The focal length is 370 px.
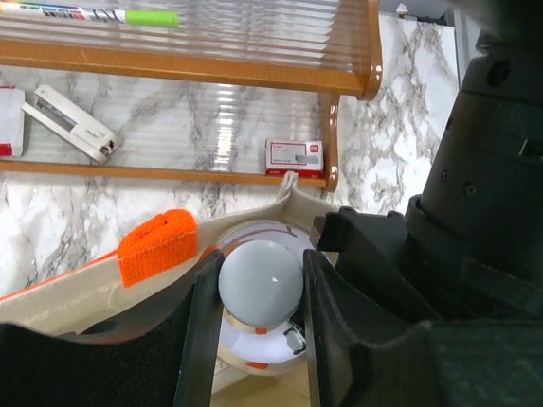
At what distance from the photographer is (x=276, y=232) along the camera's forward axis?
0.175 meters

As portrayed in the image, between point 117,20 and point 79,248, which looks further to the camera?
point 79,248

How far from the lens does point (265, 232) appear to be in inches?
6.84

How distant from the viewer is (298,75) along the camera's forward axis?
1.042 ft

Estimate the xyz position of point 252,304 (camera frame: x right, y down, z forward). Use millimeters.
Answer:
(-6, 33, 123)

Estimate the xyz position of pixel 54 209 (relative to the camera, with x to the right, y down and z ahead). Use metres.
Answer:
(-0.240, 0.007, 0.416)

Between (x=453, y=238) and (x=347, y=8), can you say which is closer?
(x=453, y=238)

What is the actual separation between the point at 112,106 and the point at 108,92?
0.067 feet

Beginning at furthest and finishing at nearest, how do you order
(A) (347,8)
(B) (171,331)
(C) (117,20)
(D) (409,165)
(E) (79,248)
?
(D) (409,165)
(E) (79,248)
(A) (347,8)
(C) (117,20)
(B) (171,331)

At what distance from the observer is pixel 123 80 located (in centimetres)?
46.8

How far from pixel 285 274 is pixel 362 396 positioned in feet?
0.227

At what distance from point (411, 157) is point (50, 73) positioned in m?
0.466

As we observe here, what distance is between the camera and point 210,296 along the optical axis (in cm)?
11.0

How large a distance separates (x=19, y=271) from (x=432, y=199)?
17.04 inches

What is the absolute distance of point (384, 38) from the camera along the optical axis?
53.7 cm

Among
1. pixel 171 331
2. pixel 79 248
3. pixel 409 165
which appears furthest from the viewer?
pixel 409 165

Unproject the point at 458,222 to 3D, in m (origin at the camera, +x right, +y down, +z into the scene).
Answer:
(0.046, 0.005, 0.090)

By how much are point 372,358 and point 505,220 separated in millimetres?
55

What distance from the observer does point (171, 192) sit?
43.6 centimetres

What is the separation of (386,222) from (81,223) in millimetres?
381

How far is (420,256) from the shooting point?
0.101m

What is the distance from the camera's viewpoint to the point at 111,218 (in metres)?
0.420

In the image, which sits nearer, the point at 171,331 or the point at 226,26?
the point at 171,331
